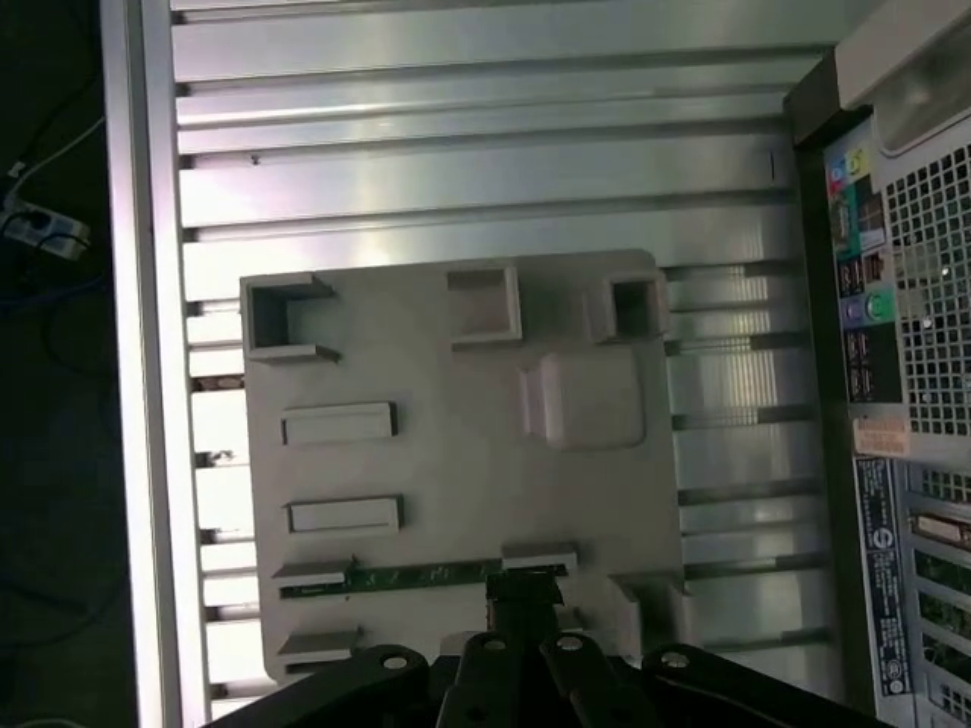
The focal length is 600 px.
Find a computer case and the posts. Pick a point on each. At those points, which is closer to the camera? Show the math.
Computer case: at (895, 304), depth ≈ 26.5 cm
Posts: at (486, 304), depth ≈ 30.9 cm
Compare the depths: 26.5 < 30.9
Answer: computer case
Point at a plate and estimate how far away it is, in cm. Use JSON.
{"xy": [457, 457], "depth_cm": 30.7}
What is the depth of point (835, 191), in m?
0.299
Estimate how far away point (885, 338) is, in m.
0.274
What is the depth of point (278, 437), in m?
0.294
